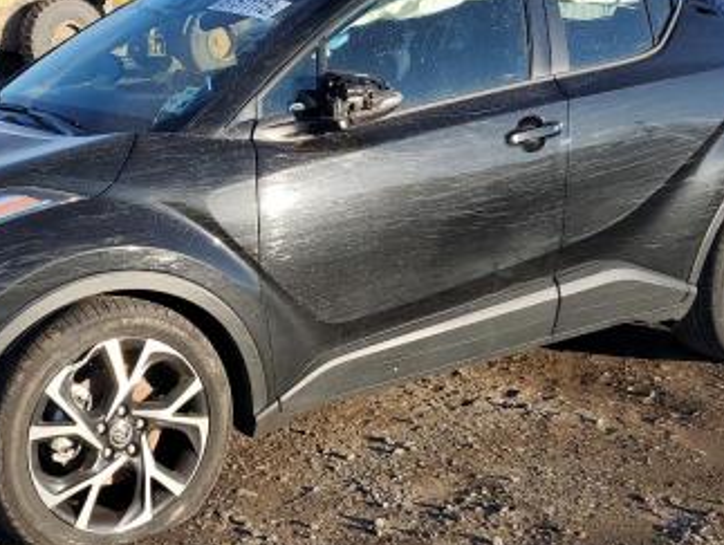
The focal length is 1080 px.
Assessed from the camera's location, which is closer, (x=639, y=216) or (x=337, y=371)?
(x=337, y=371)

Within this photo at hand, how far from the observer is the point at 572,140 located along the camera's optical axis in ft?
12.9

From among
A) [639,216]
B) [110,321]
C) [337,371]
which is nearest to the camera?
[110,321]

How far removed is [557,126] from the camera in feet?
12.8

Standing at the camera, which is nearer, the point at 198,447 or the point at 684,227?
the point at 198,447

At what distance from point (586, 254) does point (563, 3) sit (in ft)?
3.01

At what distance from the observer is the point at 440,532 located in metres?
3.32

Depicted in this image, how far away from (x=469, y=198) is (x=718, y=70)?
1.36m

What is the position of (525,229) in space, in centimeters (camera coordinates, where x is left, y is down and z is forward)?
(-56, -15, 384)

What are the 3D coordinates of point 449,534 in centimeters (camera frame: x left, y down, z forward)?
(-26, 79, 331)

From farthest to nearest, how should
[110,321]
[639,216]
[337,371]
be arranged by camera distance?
[639,216]
[337,371]
[110,321]

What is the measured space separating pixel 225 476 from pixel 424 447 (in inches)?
29.5

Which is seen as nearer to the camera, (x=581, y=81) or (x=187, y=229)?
(x=187, y=229)

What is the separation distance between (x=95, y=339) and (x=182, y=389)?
1.13 feet

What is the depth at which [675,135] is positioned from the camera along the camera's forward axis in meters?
4.24

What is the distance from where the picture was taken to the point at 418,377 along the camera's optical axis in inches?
147

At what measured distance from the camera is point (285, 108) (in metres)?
3.38

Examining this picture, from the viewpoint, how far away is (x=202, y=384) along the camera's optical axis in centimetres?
317

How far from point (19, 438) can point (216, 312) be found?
674mm

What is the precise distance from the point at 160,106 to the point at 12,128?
0.50 m

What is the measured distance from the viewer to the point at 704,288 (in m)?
4.57

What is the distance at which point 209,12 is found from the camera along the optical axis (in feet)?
12.5

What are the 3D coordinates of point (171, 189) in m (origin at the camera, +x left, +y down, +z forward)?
(0.55, -0.24, 3.10)
